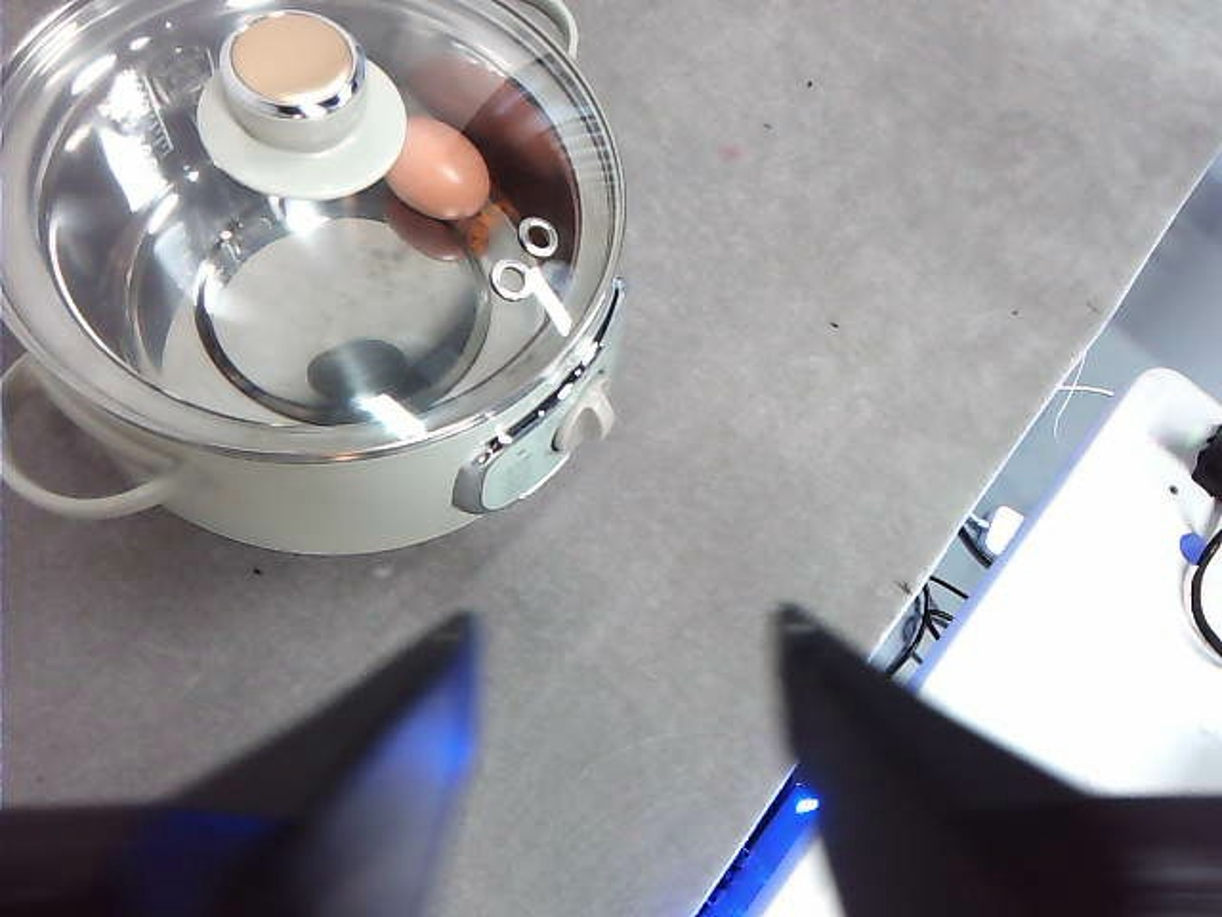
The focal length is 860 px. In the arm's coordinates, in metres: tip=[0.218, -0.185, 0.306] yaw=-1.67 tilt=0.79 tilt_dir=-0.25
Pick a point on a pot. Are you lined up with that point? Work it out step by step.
Pot: pixel (316, 367)
Where the gripper would land if it went straight down: (529, 780)
Error right in the picture: about -0.115 m
Error up in the picture: about 0.189 m
Picture right, in the arm's axes = (cos(yaw), sin(yaw)) = (cos(-1.67), sin(-1.67)) = (-0.099, -0.995)
Picture up, in the arm's axes = (-sin(yaw), cos(yaw)) = (0.995, -0.099)
Move = error right * picture right + error up * picture up = -0.115 * (-0.099, -0.995) + 0.189 * (0.995, -0.099) = (0.199, 0.096) m
Target = tip + move = (0.218, -0.185) + (0.199, 0.096) = (0.417, -0.089) m
Length of the move = sqrt(0.199^2 + 0.096^2) = 0.221 m
Lined up (within 0.02 m)? 0.221 >= 0.02, so no
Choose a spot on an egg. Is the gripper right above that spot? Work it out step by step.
Egg: pixel (440, 172)
Where the gripper would land if it went straight down: (529, 780)
Error right in the picture: about -0.058 m
Error up in the picture: about 0.265 m
Picture right, in the arm's axes = (cos(yaw), sin(yaw)) = (cos(-1.67), sin(-1.67)) = (-0.099, -0.995)
Picture up, in the arm's axes = (-sin(yaw), cos(yaw)) = (0.995, -0.099)
Move = error right * picture right + error up * picture up = -0.058 * (-0.099, -0.995) + 0.265 * (0.995, -0.099) = (0.269, 0.031) m
Target = tip + move = (0.218, -0.185) + (0.269, 0.031) = (0.487, -0.154) m
Length of the move = sqrt(0.269^2 + 0.031^2) = 0.271 m
Lined up (within 0.02 m)? 0.271 >= 0.02, so no
